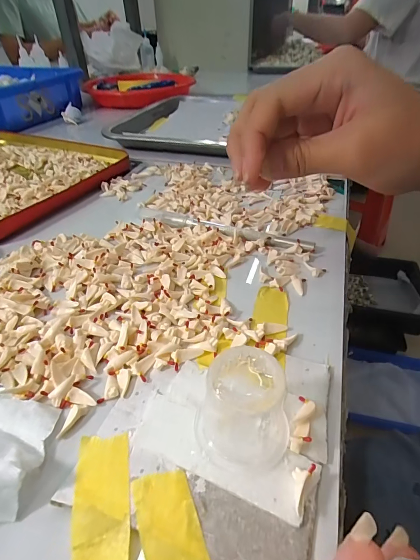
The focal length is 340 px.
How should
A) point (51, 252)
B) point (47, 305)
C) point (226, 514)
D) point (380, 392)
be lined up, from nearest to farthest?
point (226, 514) < point (47, 305) < point (51, 252) < point (380, 392)

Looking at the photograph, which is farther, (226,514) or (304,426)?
(304,426)

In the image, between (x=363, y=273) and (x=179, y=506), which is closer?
(x=179, y=506)

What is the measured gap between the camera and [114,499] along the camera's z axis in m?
0.122

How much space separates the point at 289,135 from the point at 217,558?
216 millimetres

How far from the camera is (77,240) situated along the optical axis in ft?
0.847

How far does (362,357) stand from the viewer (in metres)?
1.030

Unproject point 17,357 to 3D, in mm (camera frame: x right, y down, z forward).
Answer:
(-99, 40, 172)

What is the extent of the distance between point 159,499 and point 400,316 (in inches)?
41.75

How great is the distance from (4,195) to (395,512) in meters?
0.418

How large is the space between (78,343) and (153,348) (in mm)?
40

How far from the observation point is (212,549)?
110 millimetres

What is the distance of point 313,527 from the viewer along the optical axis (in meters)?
0.116

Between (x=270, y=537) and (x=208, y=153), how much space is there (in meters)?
0.370

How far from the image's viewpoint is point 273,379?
0.381 feet

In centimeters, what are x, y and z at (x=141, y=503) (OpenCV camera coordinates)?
(-2.5, 8.0, 12.0)

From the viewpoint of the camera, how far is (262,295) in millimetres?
211

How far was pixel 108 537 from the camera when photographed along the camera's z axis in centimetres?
11.4

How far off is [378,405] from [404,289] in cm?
44.9

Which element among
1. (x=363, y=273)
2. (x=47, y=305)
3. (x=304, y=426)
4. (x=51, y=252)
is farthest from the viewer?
(x=363, y=273)

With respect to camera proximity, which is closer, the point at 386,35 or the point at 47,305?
the point at 47,305

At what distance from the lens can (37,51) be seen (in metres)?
0.787

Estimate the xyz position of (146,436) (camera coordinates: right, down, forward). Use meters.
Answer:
(-0.026, 0.065, 0.138)
